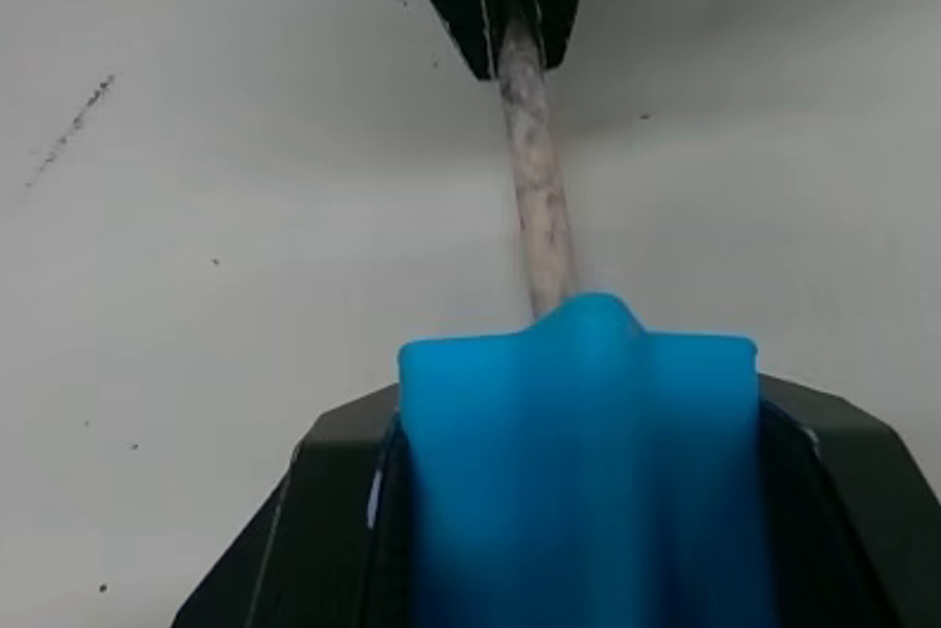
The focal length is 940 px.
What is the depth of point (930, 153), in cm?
11.2
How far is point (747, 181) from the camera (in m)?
0.11
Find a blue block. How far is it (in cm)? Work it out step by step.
Location: (588, 522)
Opposite edges: (413, 494), (757, 473)
Apparent size = sqrt((757 - 413)^2 + (494 - 473)^2) = 345 px
True size ≈ 3.0 cm
Depth = focal length * true size / apparent size = 940 * 3.0 / 345 = 8.2 cm
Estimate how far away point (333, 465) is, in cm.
7.4
